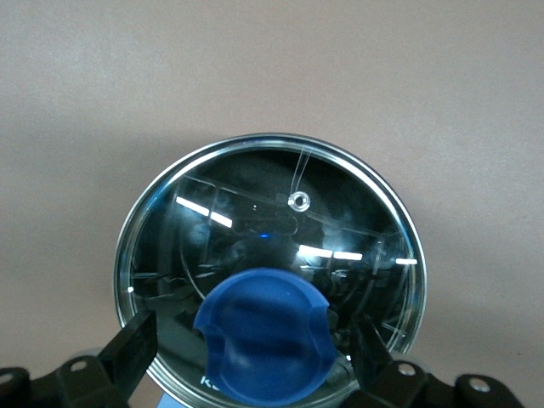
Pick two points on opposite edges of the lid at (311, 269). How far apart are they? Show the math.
True size ≈ 16.7 cm
Edges: (114, 271), (424, 268)
Size in the image = √((424 - 114)² + (271 - 268)²) = 310 px
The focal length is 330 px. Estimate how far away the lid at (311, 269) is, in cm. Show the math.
Distance from the camera = focal length × true size / size in the image = 330 × 16.7 / 310 = 17.8 cm
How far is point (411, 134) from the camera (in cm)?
24.9
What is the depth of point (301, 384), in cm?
13.7
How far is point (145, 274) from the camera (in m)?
0.189
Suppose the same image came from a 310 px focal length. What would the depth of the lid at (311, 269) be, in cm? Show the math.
Distance from the camera = focal length × true size / size in the image = 310 × 16.7 / 310 = 16.7 cm
